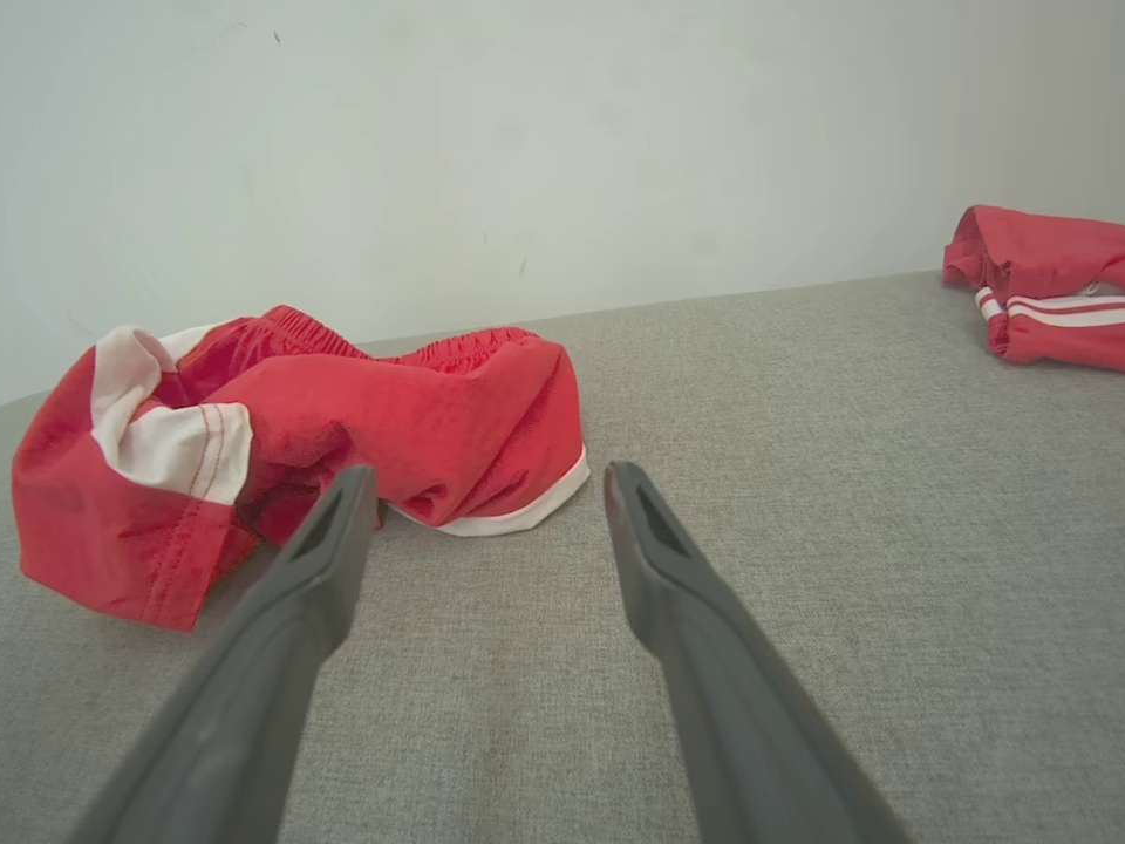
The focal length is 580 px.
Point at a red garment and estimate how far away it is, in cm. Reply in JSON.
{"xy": [199, 429], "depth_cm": 19.9}
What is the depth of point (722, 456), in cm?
25.2
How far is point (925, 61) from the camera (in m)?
0.461
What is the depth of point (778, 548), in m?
0.208
